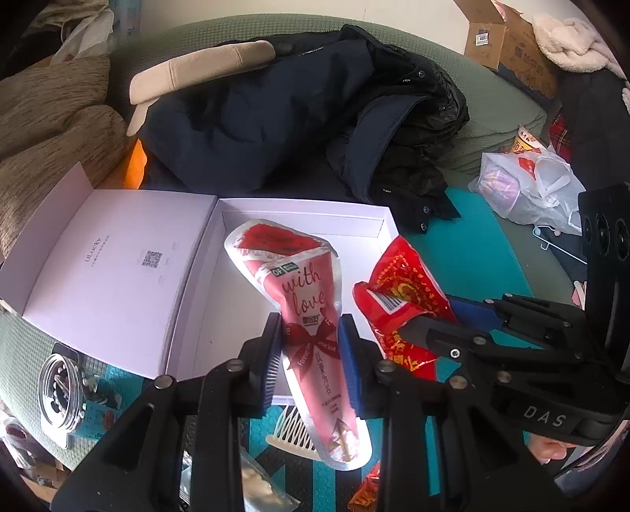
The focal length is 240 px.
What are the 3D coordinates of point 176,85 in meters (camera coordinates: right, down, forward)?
(-0.157, -0.197, 0.199)

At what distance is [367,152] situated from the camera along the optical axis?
0.856ft

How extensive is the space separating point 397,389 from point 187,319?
0.198 meters

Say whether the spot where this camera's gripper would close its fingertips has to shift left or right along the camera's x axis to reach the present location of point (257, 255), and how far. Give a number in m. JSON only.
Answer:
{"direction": "left", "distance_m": 0.029}

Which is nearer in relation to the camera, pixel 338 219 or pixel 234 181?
pixel 234 181

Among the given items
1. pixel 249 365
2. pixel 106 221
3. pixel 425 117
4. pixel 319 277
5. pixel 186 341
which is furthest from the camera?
pixel 425 117

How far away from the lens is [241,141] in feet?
0.768

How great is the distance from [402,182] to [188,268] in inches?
12.40

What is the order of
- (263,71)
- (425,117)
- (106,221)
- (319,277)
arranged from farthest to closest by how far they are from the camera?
(425,117) > (263,71) > (106,221) > (319,277)

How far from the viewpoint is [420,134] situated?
0.317 meters

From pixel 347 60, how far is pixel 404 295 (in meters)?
0.268

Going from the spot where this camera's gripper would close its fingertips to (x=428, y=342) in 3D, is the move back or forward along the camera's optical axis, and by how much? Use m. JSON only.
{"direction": "back", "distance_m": 0.023}

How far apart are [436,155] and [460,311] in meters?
0.320

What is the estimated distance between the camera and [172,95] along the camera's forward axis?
21.6 centimetres

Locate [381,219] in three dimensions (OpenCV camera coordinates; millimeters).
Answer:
(95, -46, 314)

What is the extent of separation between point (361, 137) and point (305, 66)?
0.112 metres

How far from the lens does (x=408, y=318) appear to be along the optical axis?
115 millimetres

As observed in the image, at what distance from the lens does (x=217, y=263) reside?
289 mm

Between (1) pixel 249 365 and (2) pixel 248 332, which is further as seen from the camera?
(2) pixel 248 332

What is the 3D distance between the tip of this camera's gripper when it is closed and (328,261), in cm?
3.5

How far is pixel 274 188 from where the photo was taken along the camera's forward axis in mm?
299

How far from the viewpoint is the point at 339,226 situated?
1.066ft

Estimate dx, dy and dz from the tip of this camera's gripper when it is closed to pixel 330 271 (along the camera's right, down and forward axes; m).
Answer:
(0.012, -0.024, 0.011)

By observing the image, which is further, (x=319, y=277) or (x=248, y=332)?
(x=248, y=332)

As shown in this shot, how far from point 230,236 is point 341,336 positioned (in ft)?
0.280

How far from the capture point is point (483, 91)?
0.403 metres

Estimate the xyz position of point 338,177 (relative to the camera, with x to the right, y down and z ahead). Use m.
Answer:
(0.038, -0.103, 0.318)
